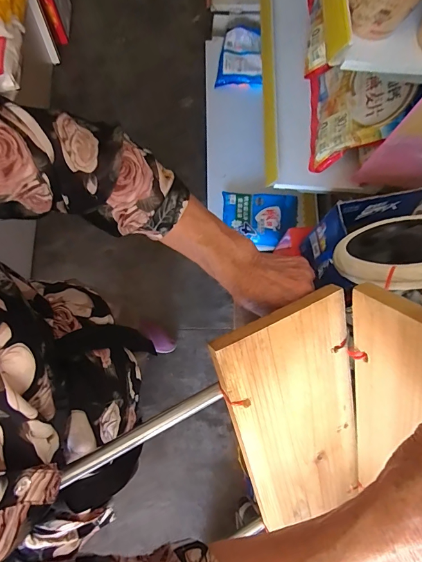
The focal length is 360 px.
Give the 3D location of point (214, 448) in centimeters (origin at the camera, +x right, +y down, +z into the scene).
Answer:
(0.4, 56.2, 115.8)

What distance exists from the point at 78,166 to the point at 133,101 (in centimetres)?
164.8

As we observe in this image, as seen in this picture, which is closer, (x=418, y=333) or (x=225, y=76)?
(x=418, y=333)

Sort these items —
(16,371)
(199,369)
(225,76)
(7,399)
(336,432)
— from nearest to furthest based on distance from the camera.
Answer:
(7,399)
(16,371)
(336,432)
(199,369)
(225,76)

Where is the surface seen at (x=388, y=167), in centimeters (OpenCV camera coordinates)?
(37.1, -23.5, 82.1)

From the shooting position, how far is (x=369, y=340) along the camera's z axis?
0.343 metres

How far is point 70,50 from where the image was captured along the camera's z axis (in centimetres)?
159.8

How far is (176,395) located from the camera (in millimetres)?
1190

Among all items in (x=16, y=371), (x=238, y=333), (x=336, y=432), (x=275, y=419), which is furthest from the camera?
(x=336, y=432)

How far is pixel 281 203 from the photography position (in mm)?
1328

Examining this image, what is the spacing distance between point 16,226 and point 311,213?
3.506 feet

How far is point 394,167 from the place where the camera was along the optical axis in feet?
2.668

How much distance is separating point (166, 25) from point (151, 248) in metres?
1.071

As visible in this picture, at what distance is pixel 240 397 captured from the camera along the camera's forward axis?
1.094 feet

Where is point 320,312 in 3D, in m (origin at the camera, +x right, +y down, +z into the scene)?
(0.101, 0.032, 0.349)

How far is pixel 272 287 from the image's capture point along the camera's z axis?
0.368 meters

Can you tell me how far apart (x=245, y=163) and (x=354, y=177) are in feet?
2.156

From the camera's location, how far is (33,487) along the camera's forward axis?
0.229 m

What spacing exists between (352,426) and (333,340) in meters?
0.134

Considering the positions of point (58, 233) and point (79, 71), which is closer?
point (58, 233)

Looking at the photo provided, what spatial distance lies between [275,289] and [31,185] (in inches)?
9.44

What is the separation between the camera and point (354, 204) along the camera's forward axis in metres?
0.815

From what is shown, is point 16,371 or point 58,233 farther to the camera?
point 58,233
